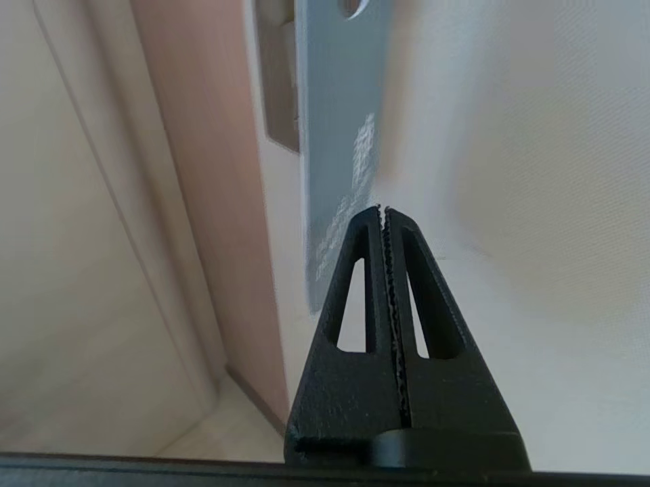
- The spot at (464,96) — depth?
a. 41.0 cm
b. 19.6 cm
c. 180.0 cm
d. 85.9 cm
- b. 19.6 cm
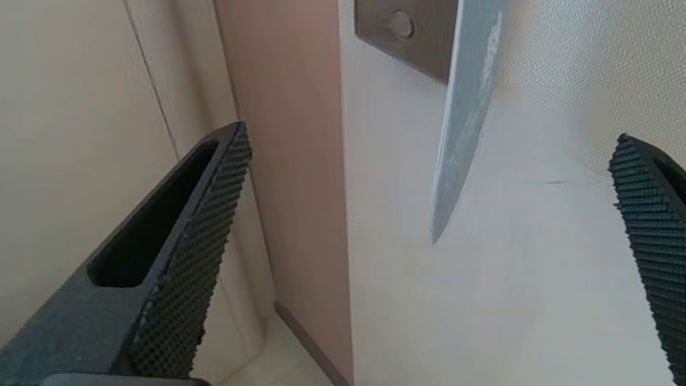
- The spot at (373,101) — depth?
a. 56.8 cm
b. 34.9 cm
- b. 34.9 cm
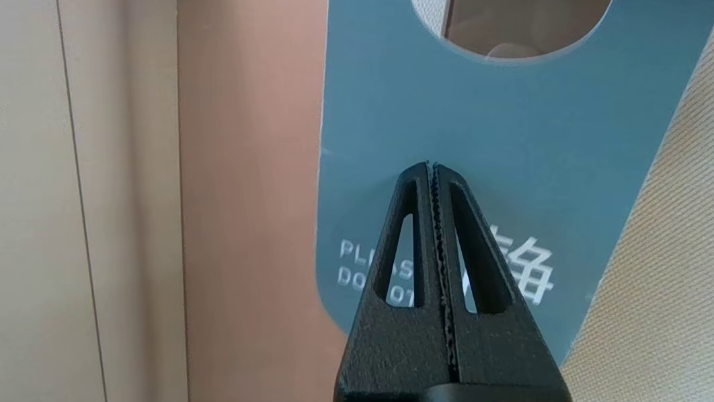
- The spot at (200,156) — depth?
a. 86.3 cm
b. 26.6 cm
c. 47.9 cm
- c. 47.9 cm
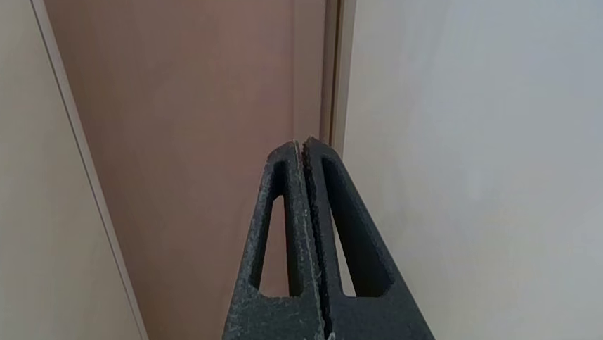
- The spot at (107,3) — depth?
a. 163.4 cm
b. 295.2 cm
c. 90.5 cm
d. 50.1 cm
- d. 50.1 cm
